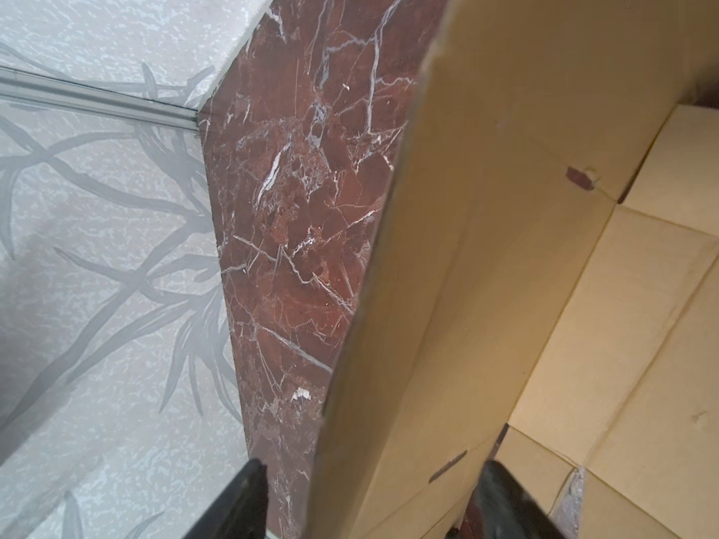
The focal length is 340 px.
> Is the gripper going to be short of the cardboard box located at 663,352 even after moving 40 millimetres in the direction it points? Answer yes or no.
yes
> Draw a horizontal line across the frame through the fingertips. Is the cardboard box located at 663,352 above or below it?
Above.
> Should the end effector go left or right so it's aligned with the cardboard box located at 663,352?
Right.
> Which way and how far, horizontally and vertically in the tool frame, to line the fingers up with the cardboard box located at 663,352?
162 millimetres to the right / 31 millimetres down.
